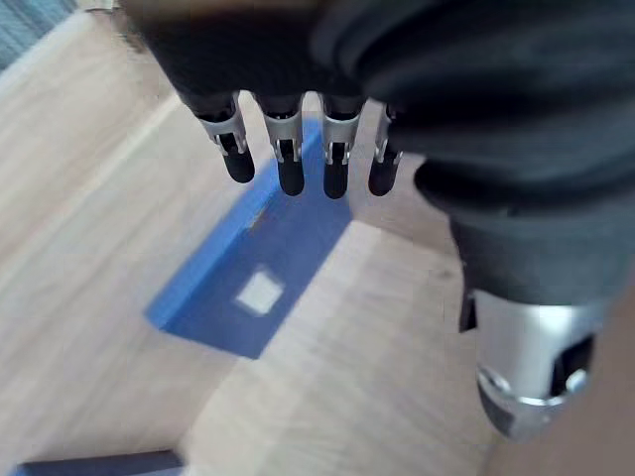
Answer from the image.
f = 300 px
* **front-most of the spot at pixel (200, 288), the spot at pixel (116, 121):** the spot at pixel (200, 288)
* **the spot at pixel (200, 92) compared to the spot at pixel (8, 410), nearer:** the spot at pixel (200, 92)
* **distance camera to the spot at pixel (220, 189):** 32.4 centimetres
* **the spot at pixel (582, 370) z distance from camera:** 6.0 centimetres
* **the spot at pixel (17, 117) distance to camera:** 44.3 centimetres
